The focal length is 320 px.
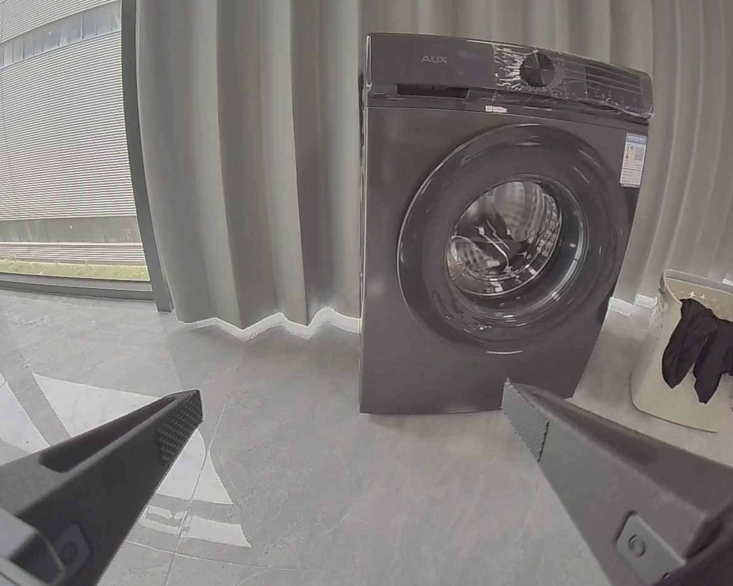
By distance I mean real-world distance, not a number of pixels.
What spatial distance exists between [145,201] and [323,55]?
76.8 cm

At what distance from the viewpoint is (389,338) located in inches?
27.23

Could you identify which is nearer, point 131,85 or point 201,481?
point 201,481

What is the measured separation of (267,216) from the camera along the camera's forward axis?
977 mm

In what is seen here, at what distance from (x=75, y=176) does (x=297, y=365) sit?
126.2cm

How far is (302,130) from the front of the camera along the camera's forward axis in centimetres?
81.3

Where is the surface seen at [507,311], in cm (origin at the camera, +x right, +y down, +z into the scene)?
(30.2, 4.7, 67.6)

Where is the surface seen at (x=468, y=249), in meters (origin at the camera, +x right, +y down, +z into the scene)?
(0.228, -0.092, 0.703)

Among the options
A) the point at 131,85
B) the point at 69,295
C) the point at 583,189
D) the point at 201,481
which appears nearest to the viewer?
the point at 583,189

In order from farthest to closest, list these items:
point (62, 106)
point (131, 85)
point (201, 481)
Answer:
point (62, 106)
point (131, 85)
point (201, 481)

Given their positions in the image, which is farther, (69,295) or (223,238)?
(69,295)

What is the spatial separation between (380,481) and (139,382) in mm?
736

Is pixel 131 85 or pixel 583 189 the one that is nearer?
pixel 583 189

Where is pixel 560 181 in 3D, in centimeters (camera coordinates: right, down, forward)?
(35.6, -18.8, 51.5)

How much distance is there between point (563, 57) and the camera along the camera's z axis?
42.6 cm

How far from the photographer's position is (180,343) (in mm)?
1029

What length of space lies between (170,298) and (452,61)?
1224 millimetres

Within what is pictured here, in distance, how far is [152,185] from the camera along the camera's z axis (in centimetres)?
83.4

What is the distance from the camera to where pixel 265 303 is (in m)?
1.110

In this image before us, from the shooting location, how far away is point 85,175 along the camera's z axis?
3.369ft

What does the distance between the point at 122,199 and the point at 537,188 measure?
4.817ft

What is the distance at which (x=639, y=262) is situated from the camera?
115.2 centimetres

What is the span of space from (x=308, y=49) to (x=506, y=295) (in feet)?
2.700
